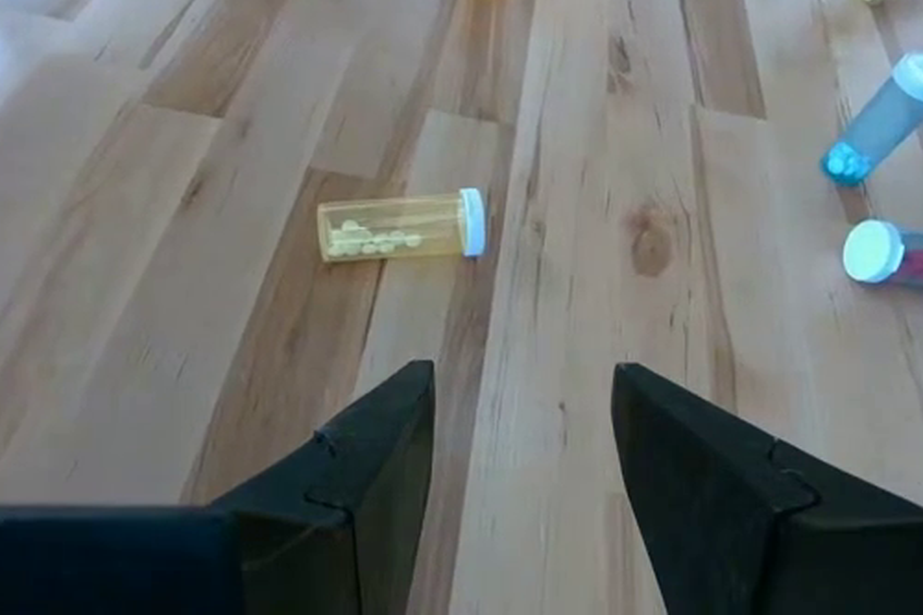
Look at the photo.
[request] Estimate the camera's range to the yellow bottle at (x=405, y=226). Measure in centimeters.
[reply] I'd say 24.9 centimeters.
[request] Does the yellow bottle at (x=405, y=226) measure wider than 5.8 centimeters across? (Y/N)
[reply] N
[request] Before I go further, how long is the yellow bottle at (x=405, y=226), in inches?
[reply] My estimate is 2.6 inches.
